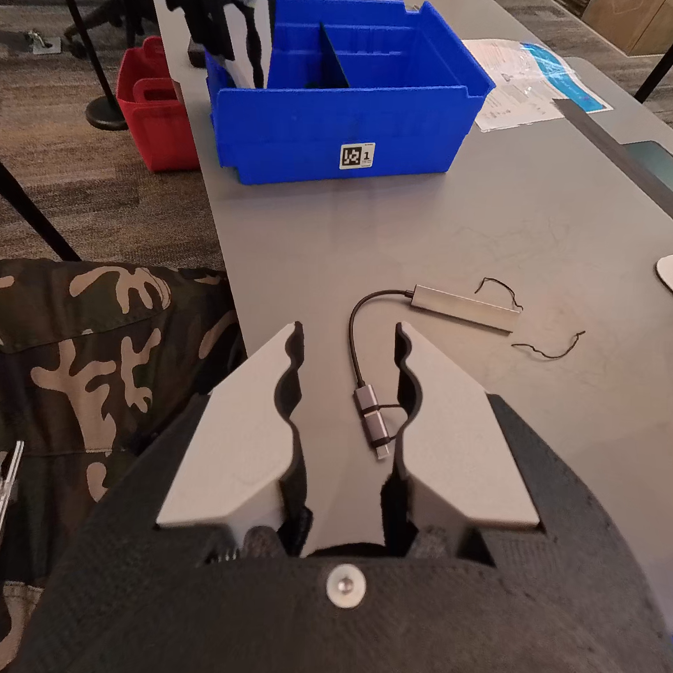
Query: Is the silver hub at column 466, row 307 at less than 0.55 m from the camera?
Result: Yep.
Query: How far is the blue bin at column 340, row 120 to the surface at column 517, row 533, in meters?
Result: 0.393 m.
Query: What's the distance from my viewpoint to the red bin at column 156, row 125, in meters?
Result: 1.309 m.
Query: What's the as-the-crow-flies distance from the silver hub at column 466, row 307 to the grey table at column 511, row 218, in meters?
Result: 0.172 m.
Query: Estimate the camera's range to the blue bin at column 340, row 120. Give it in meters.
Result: 0.355 m.
